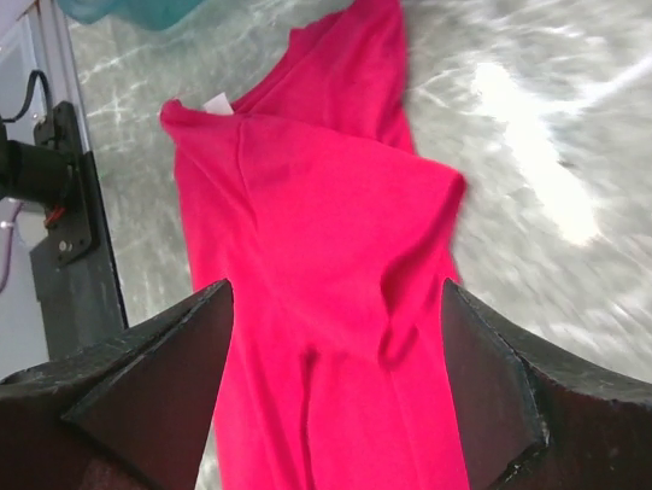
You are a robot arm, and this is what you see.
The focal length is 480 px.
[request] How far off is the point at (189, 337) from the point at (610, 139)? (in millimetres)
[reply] 287
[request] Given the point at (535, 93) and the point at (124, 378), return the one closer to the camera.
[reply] point at (124, 378)
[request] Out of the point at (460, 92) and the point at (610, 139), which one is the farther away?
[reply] point at (460, 92)
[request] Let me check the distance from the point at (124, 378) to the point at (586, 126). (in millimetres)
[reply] 309
